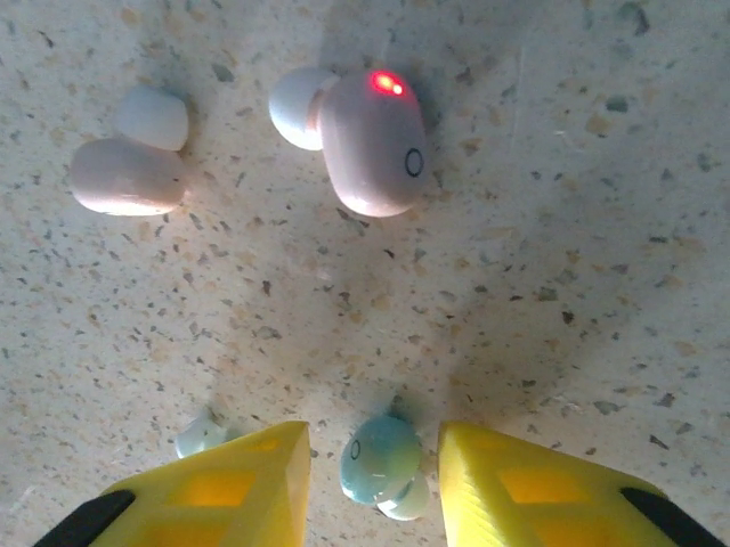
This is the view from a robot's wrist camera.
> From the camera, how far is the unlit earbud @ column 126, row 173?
7.9 cm, roughly.
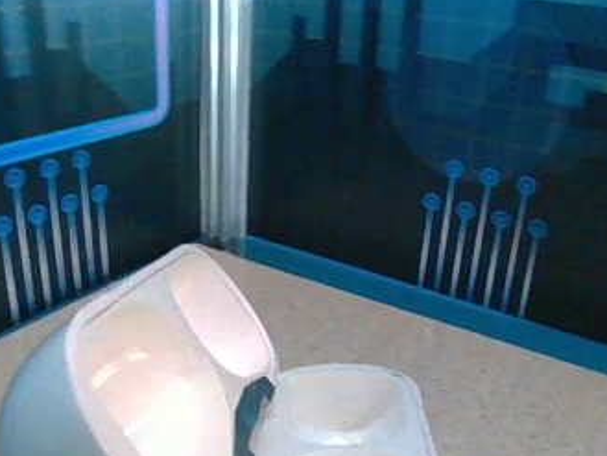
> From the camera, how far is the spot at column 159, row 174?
77.7 cm, roughly.
